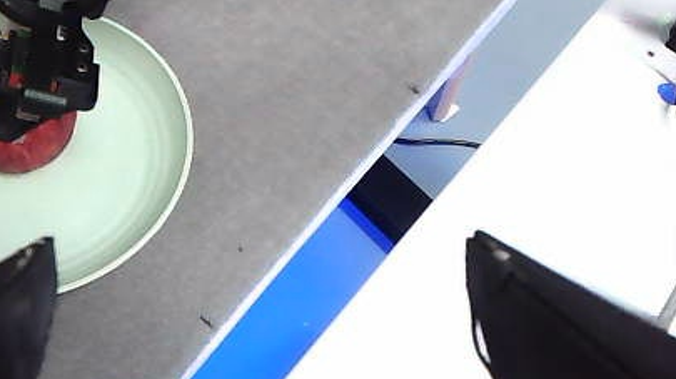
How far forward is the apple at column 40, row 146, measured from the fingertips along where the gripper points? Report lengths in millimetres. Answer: 265mm from the fingertips.
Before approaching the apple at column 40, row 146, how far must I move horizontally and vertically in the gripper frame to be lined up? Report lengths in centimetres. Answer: You'd move 12.1cm to the left and 9.3cm down.
